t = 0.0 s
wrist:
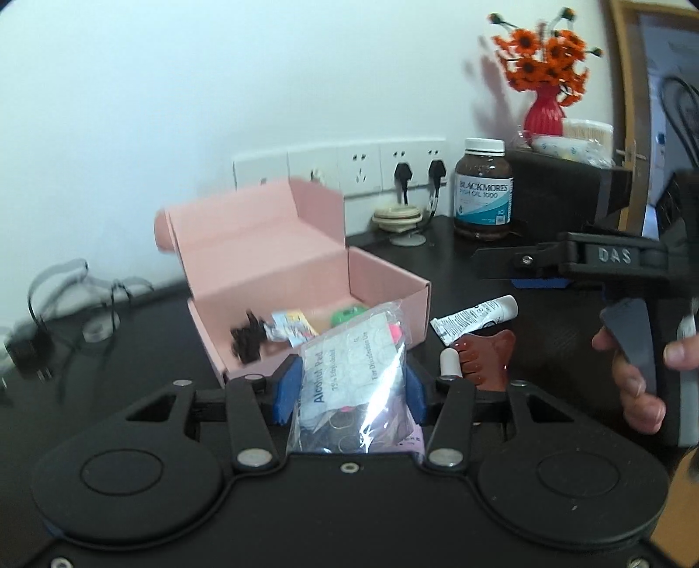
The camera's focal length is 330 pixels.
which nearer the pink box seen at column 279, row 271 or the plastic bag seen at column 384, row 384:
plastic bag
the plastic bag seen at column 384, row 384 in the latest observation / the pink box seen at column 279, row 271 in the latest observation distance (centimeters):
20
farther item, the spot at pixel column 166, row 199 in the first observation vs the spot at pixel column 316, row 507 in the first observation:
spot at pixel column 166, row 199 in the first observation
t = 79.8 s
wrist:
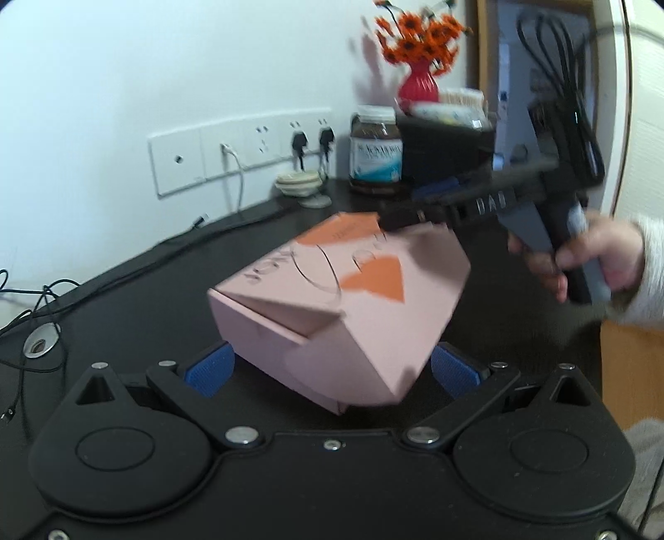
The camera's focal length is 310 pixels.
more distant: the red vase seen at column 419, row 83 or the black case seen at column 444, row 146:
red vase
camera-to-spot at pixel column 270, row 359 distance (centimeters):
20
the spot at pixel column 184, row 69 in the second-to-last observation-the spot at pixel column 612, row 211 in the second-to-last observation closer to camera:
spot at pixel column 184, row 69 in the second-to-last observation
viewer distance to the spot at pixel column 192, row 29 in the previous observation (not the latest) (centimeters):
34
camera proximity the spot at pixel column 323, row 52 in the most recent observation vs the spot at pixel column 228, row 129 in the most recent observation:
spot at pixel column 228, row 129 in the most recent observation
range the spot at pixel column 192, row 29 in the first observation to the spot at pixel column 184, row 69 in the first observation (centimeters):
7
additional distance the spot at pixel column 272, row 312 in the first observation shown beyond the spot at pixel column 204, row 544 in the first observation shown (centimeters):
27
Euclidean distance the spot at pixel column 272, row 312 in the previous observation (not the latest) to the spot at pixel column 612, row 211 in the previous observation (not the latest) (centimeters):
59
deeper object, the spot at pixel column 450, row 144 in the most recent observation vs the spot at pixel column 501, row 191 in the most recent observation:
spot at pixel column 450, row 144 in the most recent observation
